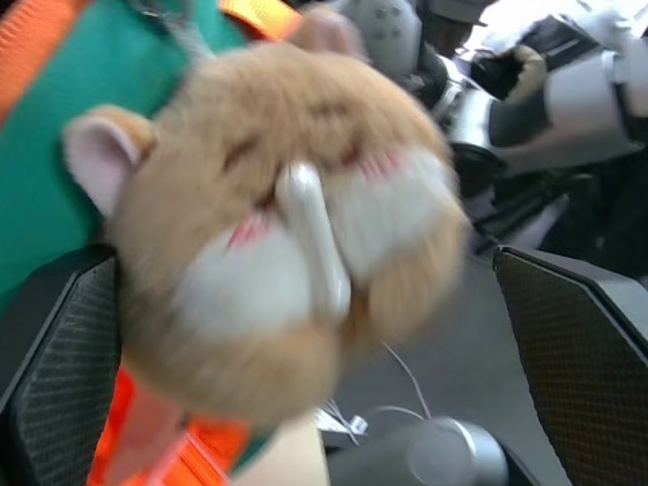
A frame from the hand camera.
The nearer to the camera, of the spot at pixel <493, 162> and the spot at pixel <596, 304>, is the spot at pixel <596, 304>.
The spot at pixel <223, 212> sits 0.089 m from the camera.
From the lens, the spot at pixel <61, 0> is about 0.086 m away.
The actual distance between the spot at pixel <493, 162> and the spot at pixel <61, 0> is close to 0.303 m.
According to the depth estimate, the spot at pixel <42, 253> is 0.088 m from the camera.
